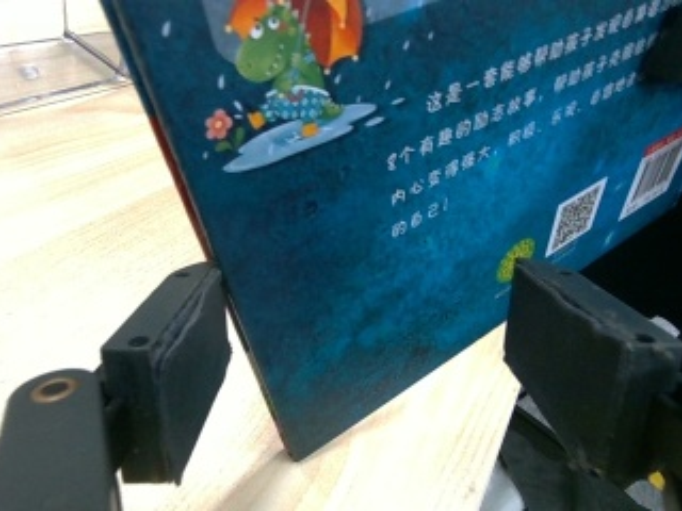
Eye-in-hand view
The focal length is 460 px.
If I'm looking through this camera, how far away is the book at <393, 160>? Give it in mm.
120 millimeters
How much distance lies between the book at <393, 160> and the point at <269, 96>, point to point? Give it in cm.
4 centimeters
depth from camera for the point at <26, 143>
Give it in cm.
21 centimeters
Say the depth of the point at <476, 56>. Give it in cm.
12 centimeters
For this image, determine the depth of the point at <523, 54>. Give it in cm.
13 centimeters
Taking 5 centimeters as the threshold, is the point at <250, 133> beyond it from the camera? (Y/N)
Y
